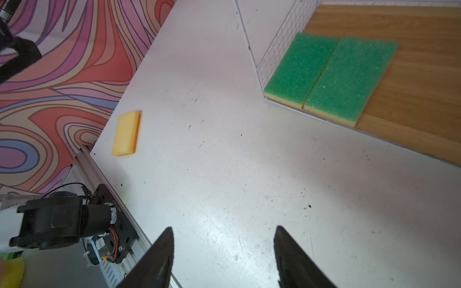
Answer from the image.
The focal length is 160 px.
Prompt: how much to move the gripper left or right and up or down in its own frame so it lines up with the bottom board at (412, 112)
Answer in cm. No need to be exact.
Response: Move the gripper 24 cm right and 3 cm up.

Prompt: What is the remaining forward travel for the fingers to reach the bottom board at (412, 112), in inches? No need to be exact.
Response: The bottom board at (412, 112) is 5 in ahead.

